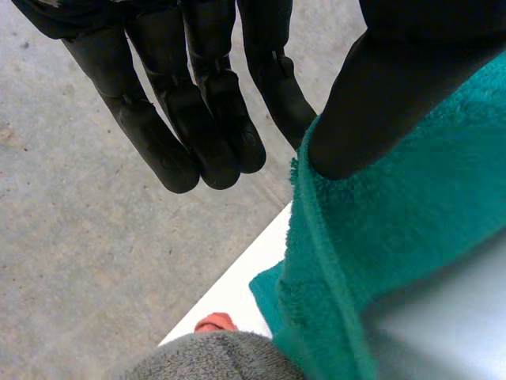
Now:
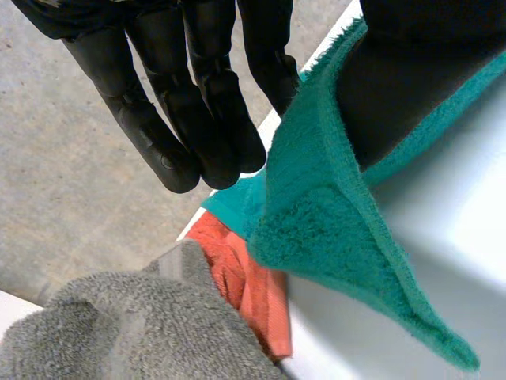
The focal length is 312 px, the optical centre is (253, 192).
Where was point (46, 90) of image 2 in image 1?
[49, 191]
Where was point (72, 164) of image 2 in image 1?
[56, 264]
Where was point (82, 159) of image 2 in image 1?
[68, 260]
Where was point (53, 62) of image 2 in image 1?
[63, 166]
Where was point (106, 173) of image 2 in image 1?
[89, 276]
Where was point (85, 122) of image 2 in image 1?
[80, 223]
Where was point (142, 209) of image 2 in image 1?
[119, 317]
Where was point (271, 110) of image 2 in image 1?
[268, 226]
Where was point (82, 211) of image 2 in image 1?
[55, 314]
